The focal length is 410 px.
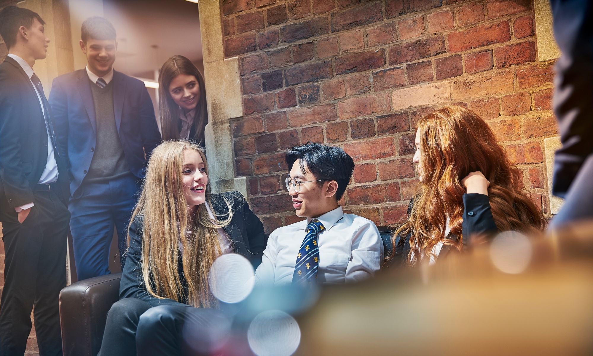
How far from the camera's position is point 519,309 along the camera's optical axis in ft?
0.68

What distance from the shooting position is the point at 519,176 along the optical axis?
190cm

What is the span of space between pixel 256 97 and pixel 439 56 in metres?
1.14

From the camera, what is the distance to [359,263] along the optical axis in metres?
1.90

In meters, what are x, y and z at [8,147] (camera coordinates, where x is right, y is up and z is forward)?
(-1.67, 0.18, 2.38)

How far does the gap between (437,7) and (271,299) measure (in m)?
1.92

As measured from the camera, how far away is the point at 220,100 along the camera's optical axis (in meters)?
2.76

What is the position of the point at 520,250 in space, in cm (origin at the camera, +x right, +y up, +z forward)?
(12, -4, 22)

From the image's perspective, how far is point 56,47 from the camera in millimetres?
2641

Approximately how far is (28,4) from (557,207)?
338 centimetres

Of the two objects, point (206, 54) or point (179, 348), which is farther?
point (206, 54)

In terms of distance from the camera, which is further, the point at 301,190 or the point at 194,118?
the point at 194,118

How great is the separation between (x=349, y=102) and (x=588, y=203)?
2014 mm

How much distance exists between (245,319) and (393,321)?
1.21 m

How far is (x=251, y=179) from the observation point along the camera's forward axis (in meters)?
2.70

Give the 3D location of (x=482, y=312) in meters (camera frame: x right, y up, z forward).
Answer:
(0.09, -0.07, 0.21)

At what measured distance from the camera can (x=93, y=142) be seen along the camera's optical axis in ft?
8.49

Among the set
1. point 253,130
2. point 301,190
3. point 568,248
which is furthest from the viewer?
point 253,130

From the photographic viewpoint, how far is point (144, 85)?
273 centimetres

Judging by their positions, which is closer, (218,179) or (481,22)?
(481,22)

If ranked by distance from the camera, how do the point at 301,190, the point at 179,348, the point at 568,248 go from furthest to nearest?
the point at 301,190 > the point at 179,348 > the point at 568,248

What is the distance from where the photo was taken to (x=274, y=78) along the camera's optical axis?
2.63 m

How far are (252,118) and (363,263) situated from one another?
1266 mm
